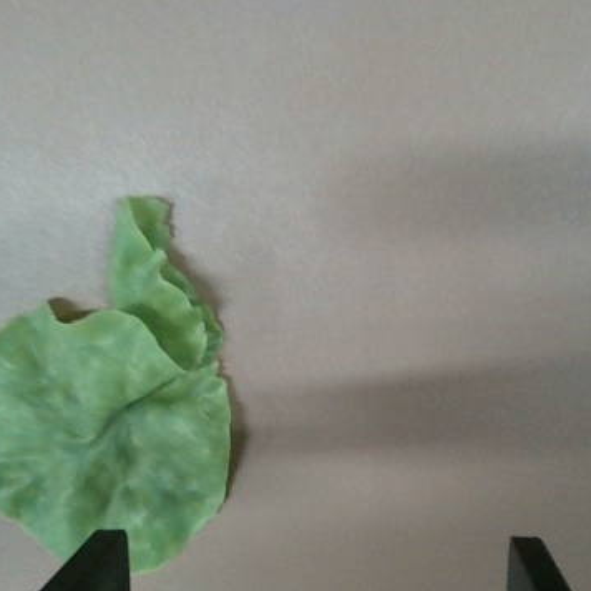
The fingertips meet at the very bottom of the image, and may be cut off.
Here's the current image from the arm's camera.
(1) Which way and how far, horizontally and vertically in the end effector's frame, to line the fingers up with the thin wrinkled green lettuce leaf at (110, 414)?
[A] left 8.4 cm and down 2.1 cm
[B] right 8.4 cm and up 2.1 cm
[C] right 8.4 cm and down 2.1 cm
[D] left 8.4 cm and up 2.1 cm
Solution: [D] left 8.4 cm and up 2.1 cm
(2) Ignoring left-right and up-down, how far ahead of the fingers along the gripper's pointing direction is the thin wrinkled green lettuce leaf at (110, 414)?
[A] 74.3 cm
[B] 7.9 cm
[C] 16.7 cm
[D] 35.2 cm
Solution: [B] 7.9 cm
